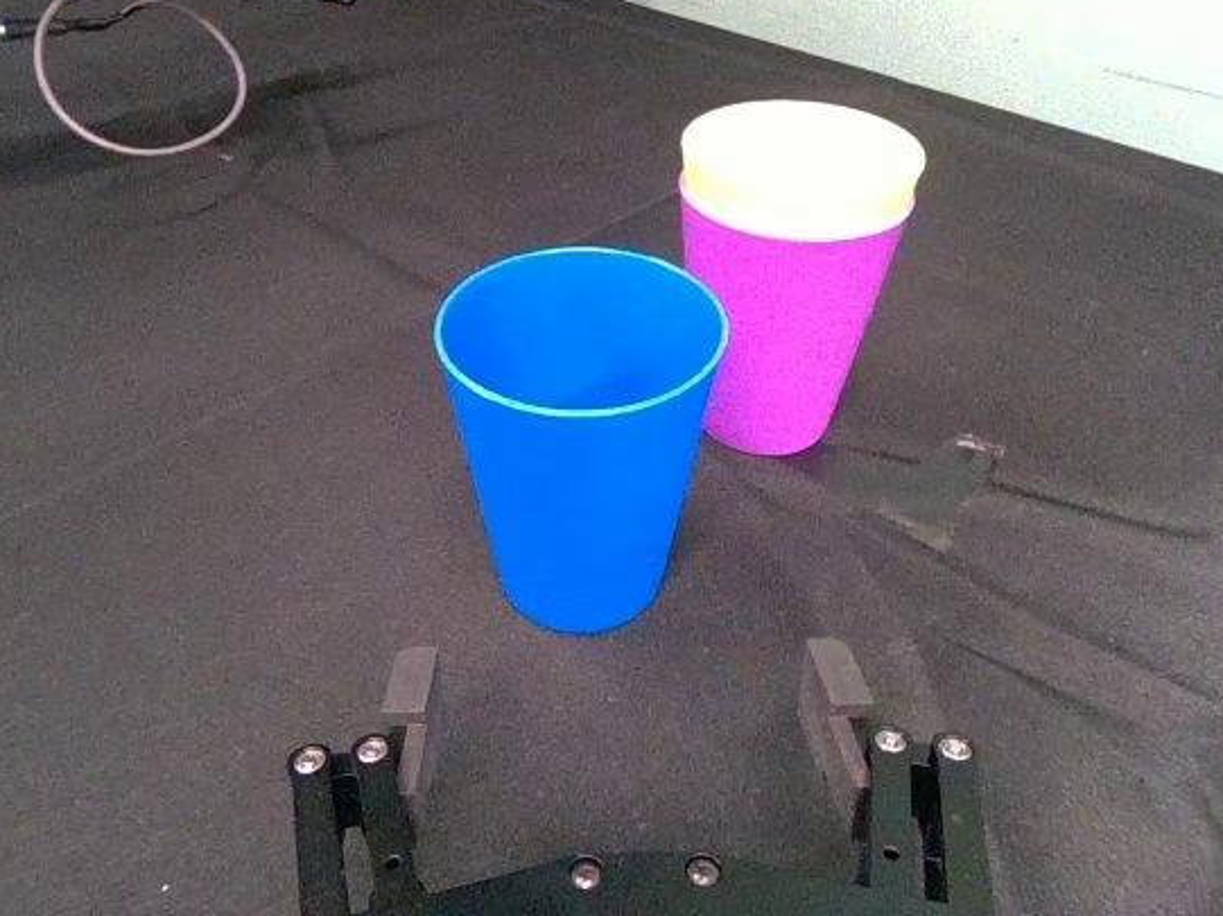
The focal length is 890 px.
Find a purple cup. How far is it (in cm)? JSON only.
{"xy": [792, 340], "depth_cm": 24.3}
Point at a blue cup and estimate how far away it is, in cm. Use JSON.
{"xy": [579, 444], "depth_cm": 17.4}
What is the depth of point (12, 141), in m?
0.480
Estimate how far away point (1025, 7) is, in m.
0.714
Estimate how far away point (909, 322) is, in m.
0.337
